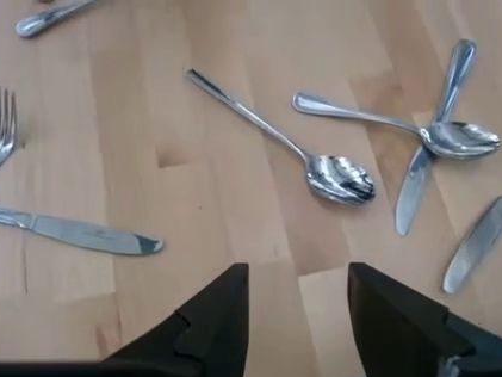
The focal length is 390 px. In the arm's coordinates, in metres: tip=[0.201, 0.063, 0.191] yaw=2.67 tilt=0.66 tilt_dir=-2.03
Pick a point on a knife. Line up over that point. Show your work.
Knife: pixel (478, 242)
Going straight down, the gripper lands at: (283, 311)
Gap right in the picture ≈ 0.164 m
Gap up in the picture ≈ 0.055 m
Picture right, in the arm's axes = (cos(yaw), sin(yaw)) = (cos(2.67), sin(2.67)) = (-0.891, 0.454)
Picture up, in the arm's axes = (-sin(yaw), cos(yaw)) = (-0.454, -0.891)
Move = gap right × picture right + gap up × picture up = 0.164 × (-0.891, 0.454) + 0.055 × (-0.454, -0.891) = (-0.171, 0.025) m
Target = tip + move = (0.201, 0.063) + (-0.171, 0.025) = (0.030, 0.088) m
Length of the move = √((-0.171)² + 0.025²) = 0.173 m
Already lined up (within 0.02 m)? 0.173 ≥ 0.02, so no
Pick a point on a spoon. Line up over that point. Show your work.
Spoon: pixel (338, 179)
Going straight down, the gripper lands at: (283, 311)
Gap right in the picture ≈ 0.045 m
Gap up in the picture ≈ 0.101 m
Picture right, in the arm's axes = (cos(yaw), sin(yaw)) = (cos(2.67), sin(2.67)) = (-0.891, 0.454)
Picture up, in the arm's axes = (-sin(yaw), cos(yaw)) = (-0.454, -0.891)
Move = gap right × picture right + gap up × picture up = 0.045 × (-0.891, 0.454) + 0.101 × (-0.454, -0.891) = (-0.086, -0.070) m
Target = tip + move = (0.201, 0.063) + (-0.086, -0.070) = (0.115, -0.007) m
Length of the move = √((-0.086)² + (-0.070)²) = 0.111 m
Already lined up (within 0.02 m)? 0.111 ≥ 0.02, so no
